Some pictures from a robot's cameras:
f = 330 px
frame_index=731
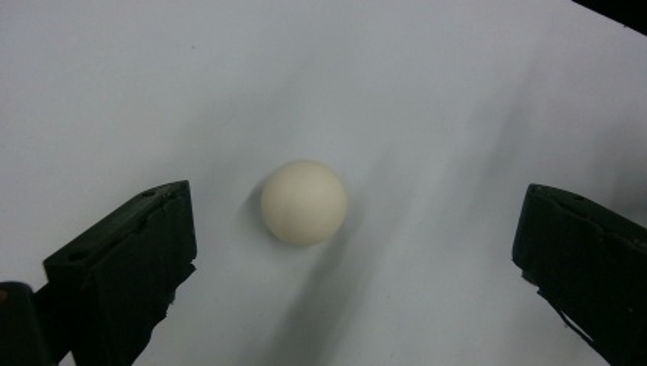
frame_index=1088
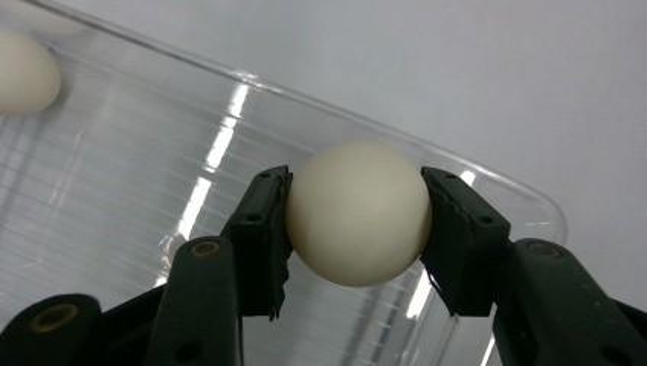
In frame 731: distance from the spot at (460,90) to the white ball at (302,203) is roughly 5.6 inches
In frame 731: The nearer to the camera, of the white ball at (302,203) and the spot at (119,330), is the spot at (119,330).
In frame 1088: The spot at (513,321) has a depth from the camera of 2.6 inches.
